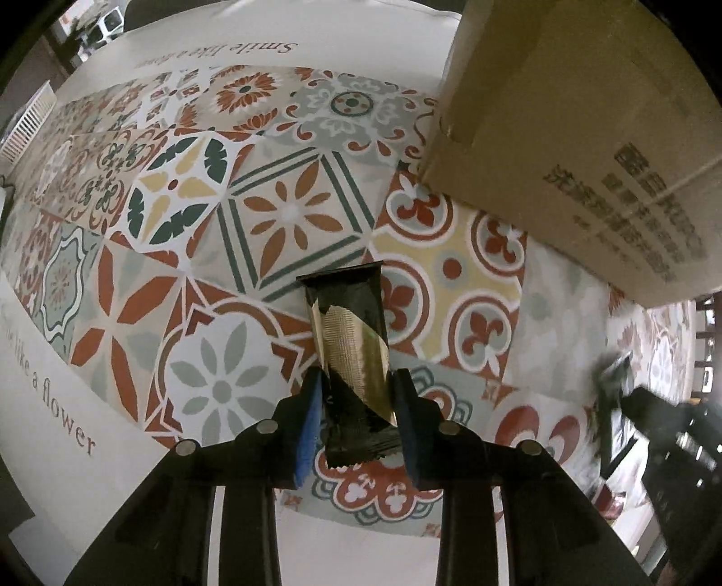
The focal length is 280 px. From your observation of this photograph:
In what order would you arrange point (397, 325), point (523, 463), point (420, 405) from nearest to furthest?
point (523, 463) < point (420, 405) < point (397, 325)

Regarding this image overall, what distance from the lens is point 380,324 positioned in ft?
0.390

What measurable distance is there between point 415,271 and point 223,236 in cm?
10.4

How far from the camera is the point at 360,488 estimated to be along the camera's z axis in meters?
0.117

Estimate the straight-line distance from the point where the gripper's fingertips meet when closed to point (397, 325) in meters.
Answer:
0.032

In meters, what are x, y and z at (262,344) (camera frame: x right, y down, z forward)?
(-0.045, 0.018, 0.127)

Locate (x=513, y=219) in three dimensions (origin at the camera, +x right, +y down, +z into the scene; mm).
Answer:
(88, -49, 133)

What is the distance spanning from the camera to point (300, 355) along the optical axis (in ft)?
0.416

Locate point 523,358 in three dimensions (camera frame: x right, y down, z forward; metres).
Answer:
(0.092, 0.029, 0.133)

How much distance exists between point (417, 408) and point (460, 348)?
5.6 centimetres

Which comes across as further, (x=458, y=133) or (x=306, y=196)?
(x=306, y=196)

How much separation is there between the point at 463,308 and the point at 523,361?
0.048m

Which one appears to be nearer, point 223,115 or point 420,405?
point 420,405

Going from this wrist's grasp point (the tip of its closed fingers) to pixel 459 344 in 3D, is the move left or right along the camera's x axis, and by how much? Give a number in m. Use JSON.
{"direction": "right", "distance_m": 0.051}

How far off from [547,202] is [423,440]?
122 mm

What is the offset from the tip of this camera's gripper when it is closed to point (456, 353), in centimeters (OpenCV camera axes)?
(4.9, -1.1, 0.0)

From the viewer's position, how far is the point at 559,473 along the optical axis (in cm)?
4.9

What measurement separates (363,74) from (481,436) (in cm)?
26.4

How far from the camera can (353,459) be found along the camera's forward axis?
0.361ft

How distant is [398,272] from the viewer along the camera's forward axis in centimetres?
13.6

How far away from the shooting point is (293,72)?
161mm

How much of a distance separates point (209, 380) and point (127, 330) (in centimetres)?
6.5

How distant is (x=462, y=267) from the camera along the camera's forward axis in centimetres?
13.9

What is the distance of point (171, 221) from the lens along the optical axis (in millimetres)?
134

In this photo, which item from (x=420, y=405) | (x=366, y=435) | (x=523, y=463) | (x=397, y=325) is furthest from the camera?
(x=397, y=325)

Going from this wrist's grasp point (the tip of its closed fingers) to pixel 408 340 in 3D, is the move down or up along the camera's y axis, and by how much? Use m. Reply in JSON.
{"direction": "up", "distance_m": 0.019}

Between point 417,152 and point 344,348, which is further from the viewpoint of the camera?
point 417,152
